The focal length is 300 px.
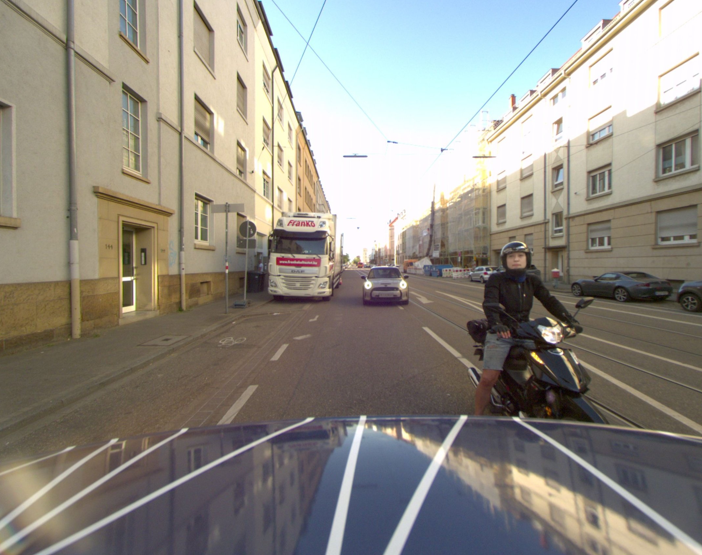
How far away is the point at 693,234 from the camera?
12.2 metres

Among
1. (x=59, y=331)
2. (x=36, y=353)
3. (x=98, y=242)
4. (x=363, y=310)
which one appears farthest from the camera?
(x=363, y=310)

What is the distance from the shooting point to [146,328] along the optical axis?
24.6ft

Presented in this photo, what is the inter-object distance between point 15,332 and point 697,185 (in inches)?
854

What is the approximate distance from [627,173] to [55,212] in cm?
2260

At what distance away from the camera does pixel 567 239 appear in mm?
19436

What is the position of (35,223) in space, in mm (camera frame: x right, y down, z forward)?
(-5242, -901, 5187)

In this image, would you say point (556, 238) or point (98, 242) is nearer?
point (98, 242)

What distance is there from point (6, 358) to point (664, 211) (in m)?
22.1

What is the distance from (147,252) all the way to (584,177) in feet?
75.7

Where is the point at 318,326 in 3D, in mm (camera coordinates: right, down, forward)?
(-857, 1319, 8134)

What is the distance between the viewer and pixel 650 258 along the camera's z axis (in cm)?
1395

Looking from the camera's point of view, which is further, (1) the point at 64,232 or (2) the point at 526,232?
(2) the point at 526,232

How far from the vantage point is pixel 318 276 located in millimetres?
11578

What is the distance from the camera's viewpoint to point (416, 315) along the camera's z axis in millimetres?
9391

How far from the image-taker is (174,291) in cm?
906

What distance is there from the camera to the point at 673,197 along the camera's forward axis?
12.8 m

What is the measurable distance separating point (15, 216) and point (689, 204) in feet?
70.2

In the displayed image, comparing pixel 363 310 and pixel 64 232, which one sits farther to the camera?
pixel 363 310

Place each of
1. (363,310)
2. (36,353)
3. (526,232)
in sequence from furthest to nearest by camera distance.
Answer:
(526,232) → (363,310) → (36,353)

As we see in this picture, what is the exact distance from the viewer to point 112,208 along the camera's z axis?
674 cm

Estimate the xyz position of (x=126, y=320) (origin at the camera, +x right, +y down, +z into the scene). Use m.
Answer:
(-5.51, 1.06, 7.67)

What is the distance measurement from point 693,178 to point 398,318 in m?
14.7
